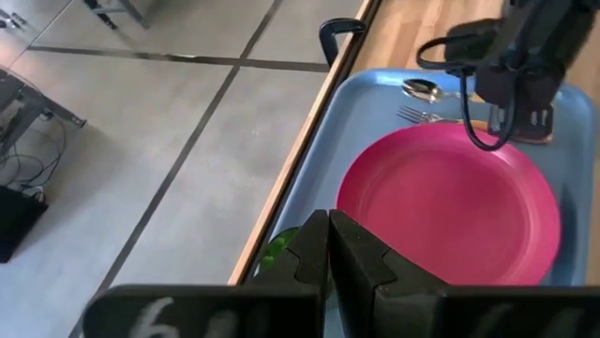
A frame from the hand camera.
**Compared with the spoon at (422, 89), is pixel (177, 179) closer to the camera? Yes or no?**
no

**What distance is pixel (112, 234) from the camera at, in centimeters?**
about 179.8 centimeters

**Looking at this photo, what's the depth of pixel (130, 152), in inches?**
about 83.7 inches

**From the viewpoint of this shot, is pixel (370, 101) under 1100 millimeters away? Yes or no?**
yes

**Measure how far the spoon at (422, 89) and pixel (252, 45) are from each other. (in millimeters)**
about 2041 millimeters

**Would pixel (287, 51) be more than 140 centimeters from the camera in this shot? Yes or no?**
yes

